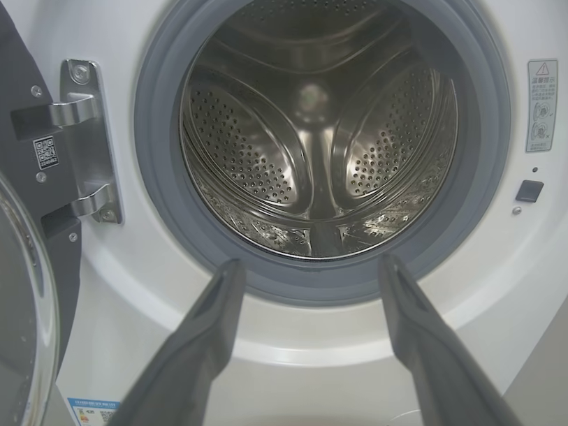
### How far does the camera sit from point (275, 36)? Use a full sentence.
Point (275, 36) sits 564 millimeters from the camera.

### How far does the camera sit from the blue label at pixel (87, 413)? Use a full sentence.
The blue label at pixel (87, 413) sits 461 millimeters from the camera.

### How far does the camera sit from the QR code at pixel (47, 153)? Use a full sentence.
The QR code at pixel (47, 153) sits 258 millimeters from the camera.

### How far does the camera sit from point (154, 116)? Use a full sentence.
Point (154, 116) sits 296 millimeters from the camera.

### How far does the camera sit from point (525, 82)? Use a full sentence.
Point (525, 82) sits 273 millimeters from the camera.

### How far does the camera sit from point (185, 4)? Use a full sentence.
Point (185, 4) sits 260 millimeters from the camera.

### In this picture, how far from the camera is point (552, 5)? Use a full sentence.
The camera sees point (552, 5) at a depth of 243 millimeters.

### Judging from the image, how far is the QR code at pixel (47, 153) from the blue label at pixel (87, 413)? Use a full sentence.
The vector from the QR code at pixel (47, 153) to the blue label at pixel (87, 413) has a length of 378 millimeters.

